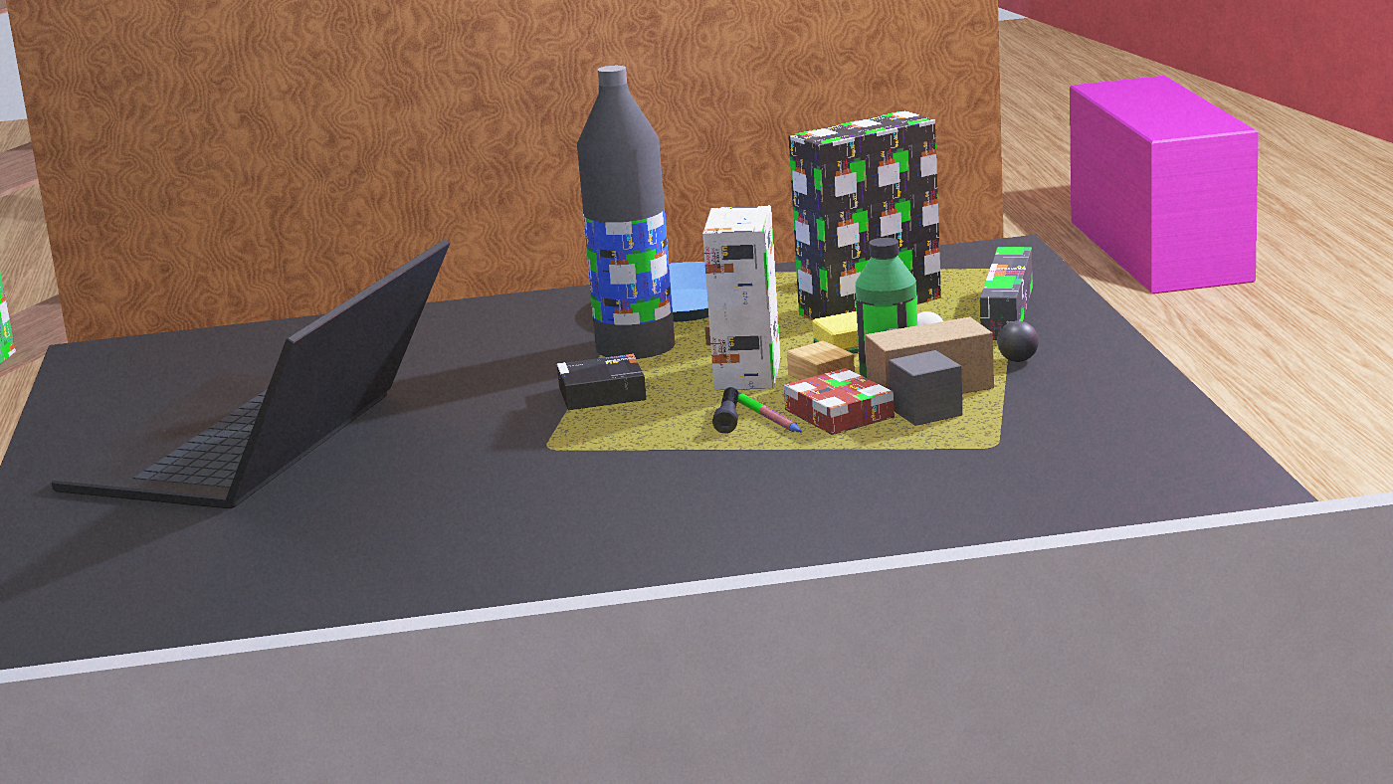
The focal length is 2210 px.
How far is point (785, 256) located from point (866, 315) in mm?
636

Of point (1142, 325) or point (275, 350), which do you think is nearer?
point (275, 350)

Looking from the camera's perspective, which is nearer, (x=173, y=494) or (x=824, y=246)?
(x=173, y=494)

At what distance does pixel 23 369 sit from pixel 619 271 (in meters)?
2.412

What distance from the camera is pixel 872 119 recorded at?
8.089 ft

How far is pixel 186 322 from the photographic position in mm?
2806

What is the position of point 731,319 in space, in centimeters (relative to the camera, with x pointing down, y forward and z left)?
(-7.4, 226.2, -3.6)

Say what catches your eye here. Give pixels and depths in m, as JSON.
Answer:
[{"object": "block", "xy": [818, 360], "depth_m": 2.274}, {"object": "bottle", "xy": [884, 294], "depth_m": 2.249}]

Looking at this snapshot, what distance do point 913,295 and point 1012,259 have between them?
0.832ft

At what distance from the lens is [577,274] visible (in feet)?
9.382

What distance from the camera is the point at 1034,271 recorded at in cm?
259.0

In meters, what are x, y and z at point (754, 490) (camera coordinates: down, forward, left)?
(0.090, 2.040, -0.054)

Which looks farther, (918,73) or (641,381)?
(918,73)

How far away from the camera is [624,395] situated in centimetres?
227.3

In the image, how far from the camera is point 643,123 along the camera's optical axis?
2337mm

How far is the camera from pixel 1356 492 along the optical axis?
11.160 feet

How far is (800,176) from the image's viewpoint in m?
2.426

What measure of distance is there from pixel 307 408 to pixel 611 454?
29.6cm
